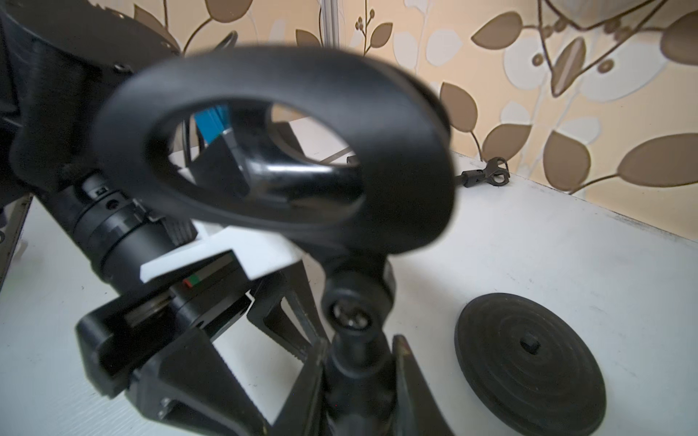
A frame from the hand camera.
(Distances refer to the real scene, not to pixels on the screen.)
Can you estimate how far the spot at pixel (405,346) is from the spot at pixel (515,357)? 19.2 centimetres.
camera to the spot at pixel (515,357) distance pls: 20.3 centimetres.
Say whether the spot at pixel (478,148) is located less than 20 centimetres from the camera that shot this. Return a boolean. False
